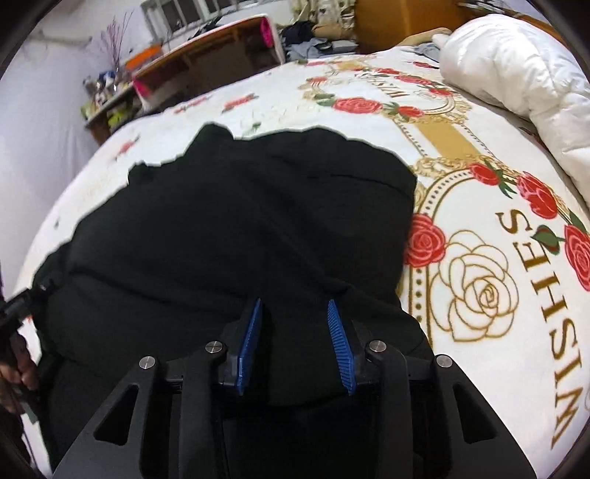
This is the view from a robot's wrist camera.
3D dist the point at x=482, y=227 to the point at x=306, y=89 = 0.511 m
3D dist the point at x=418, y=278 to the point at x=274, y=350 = 0.121 m
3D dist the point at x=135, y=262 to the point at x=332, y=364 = 0.150 m
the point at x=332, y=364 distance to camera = 0.106 m
